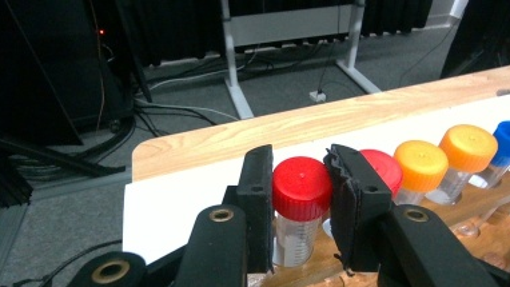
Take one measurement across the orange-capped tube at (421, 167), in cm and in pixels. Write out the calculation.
True size ≈ 2.5 cm
Opposite edges: (421, 140), (421, 199)
Size in the image = 199 - 140 = 59 px
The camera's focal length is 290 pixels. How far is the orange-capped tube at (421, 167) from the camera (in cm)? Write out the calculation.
Distance = focal length · true size / size in the image = 290 · 2.5 / 59 = 12.3 cm
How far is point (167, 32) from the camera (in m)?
1.835
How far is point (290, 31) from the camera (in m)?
1.627
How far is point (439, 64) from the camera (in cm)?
192.0
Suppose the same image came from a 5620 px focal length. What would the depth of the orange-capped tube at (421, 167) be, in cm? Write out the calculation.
Distance = focal length · true size / size in the image = 5620 · 2.5 / 59 = 238.1 cm
